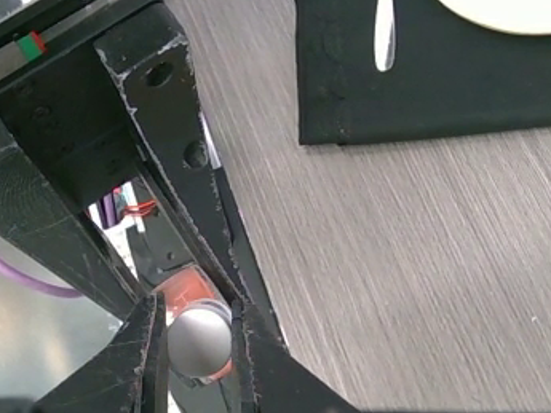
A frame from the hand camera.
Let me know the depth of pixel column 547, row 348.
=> 44.7 cm
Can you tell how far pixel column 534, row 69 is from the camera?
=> 49.0 cm
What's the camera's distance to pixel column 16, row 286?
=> 54.6 cm
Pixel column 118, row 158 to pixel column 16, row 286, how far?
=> 39.0 cm
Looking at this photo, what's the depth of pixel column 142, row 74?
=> 15.1 cm
